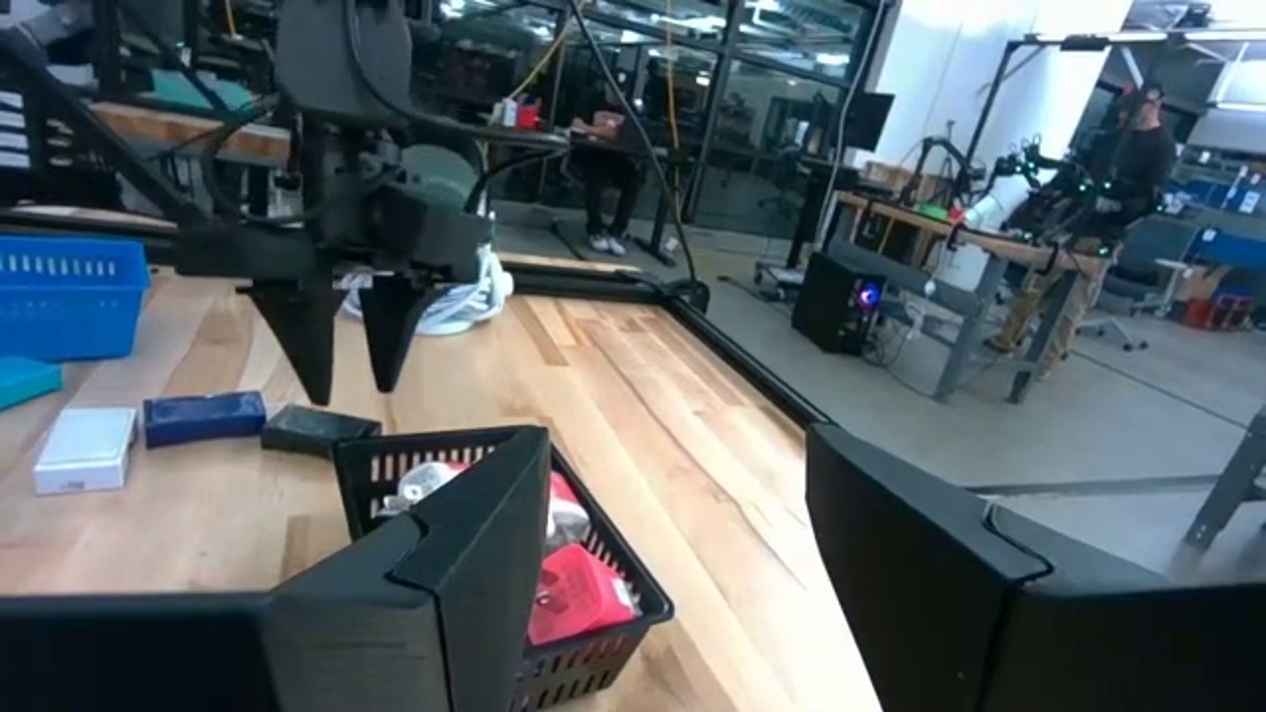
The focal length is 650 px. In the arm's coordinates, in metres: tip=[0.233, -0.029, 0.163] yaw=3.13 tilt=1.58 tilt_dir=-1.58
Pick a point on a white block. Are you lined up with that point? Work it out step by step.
White block: at (82, 465)
Going straight down, the gripper lands: below the image
Gap right in the image ≈ -0.268 m
Gap up in the image ≈ 0.186 m
Image right, in the arm's axes = (cos(yaw), sin(yaw)) = (cos(3.13), sin(3.13)) = (-1.000, 0.012)
Image up, in the arm's axes = (-sin(yaw), cos(yaw)) = (-0.012, -1.000)
Move = gap right × image right + gap up × image up = -0.268 × (-1.000, 0.012) + 0.186 × (-0.012, -1.000) = (0.266, -0.189) m
Target = tip + move = (0.233, -0.029) + (0.266, -0.189) = (0.499, -0.218) m
Distance to move = √(0.266² + (-0.189)²) = 0.326 m
Lined up (within 0.02 m)? 0.326 ≥ 0.02, so no
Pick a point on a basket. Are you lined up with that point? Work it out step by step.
Basket: at (568, 669)
Going straight down, the gripper lands: below the image
Gap right in the image ≈ -0.011 m
Gap up in the image ≈ 0.098 m
Image right, in the arm's axes = (cos(yaw), sin(yaw)) = (cos(3.13), sin(3.13)) = (-1.000, 0.012)
Image up, in the arm's axes = (-sin(yaw), cos(yaw)) = (-0.012, -1.000)
Move = gap right × image right + gap up × image up = -0.011 × (-1.000, 0.012) + 0.098 × (-0.012, -1.000) = (0.010, -0.098) m
Target = tip + move = (0.233, -0.029) + (0.010, -0.098) = (0.243, -0.127) m
Distance to move = √(0.010² + (-0.098)²) = 0.099 m
Lined up (within 0.02 m)? 0.099 ≥ 0.02, so no
